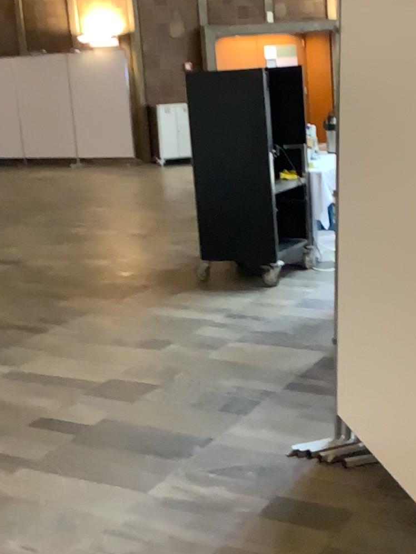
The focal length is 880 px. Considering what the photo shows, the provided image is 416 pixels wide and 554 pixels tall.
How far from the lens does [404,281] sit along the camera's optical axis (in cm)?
283

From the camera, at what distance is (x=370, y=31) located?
9.13 feet

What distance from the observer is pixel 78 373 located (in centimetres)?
463

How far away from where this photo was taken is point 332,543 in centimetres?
286

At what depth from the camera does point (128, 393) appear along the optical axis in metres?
4.31

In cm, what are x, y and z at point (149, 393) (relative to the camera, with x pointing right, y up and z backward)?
(-28, -55, -428)

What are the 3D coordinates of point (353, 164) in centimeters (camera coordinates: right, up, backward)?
(51, 39, -305)

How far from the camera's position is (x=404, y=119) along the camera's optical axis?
2.68 metres

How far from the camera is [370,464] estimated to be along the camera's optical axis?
3330 millimetres

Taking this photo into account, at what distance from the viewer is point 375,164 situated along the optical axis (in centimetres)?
293

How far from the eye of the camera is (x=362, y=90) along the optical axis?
2.91 metres

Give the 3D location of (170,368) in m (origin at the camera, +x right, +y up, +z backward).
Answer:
(-0.19, -0.47, -4.60)
